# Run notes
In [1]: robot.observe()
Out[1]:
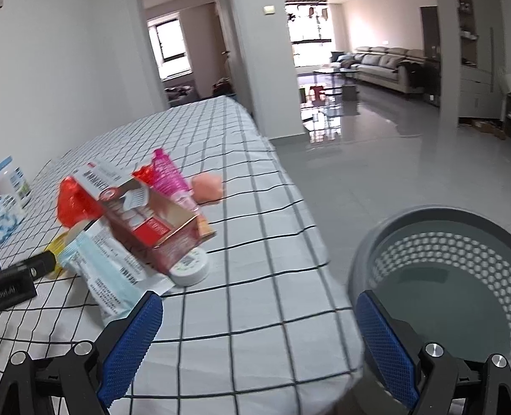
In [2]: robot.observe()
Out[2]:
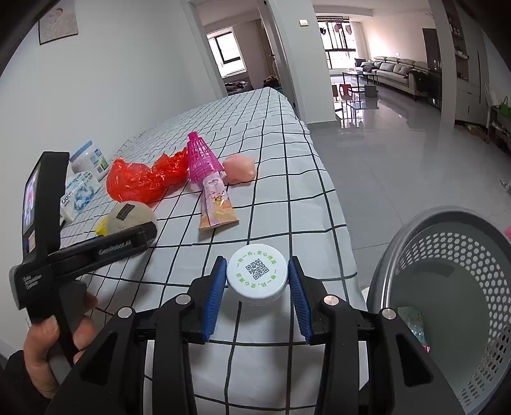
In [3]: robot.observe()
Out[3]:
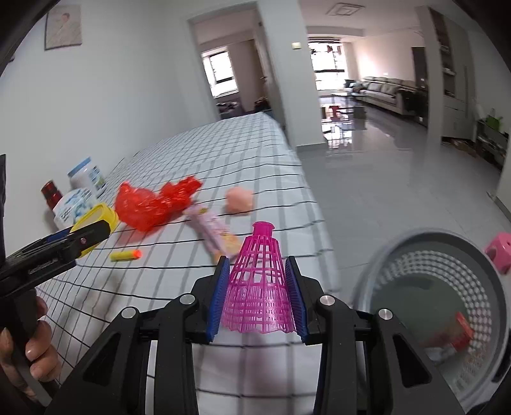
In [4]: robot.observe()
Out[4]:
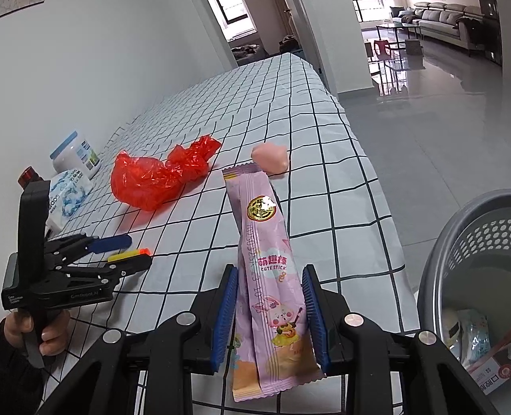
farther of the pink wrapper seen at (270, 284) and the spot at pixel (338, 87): The spot at pixel (338, 87)
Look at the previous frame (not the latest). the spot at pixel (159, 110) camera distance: 1.335 metres
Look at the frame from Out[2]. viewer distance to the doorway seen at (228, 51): 4.212 metres
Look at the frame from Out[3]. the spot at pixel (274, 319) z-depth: 0.096 metres
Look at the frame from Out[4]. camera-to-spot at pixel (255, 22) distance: 4.456 metres
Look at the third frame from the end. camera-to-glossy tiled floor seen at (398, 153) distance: 1.387 metres
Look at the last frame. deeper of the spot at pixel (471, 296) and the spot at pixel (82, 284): The spot at pixel (471, 296)
